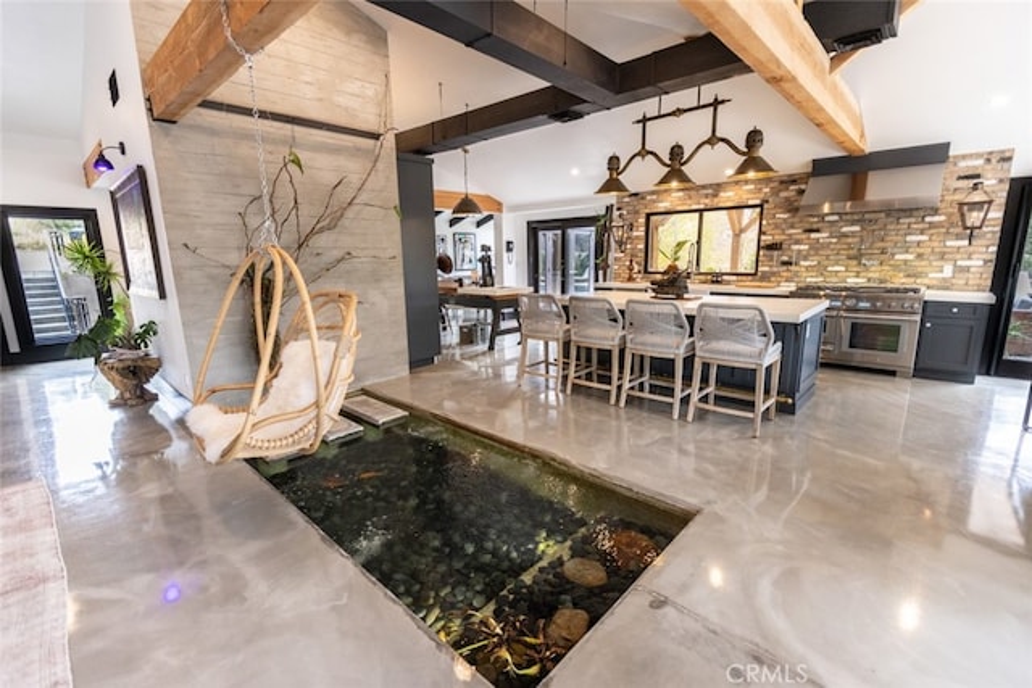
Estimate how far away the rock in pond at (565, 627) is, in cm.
177.8
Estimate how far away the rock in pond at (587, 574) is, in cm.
206.4
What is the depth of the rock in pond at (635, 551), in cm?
220.5
